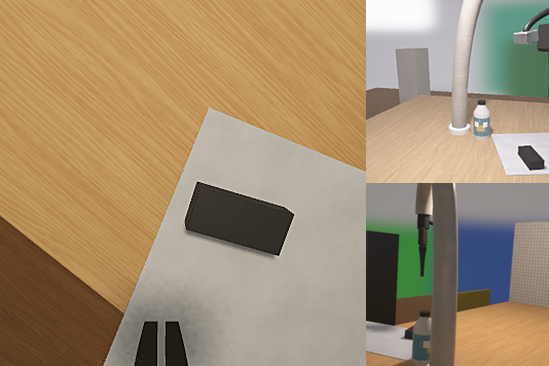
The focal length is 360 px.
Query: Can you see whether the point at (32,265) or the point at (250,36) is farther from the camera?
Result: The point at (32,265).
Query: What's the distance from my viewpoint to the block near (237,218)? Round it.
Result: 33cm.
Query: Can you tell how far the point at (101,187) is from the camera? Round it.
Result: 35cm.
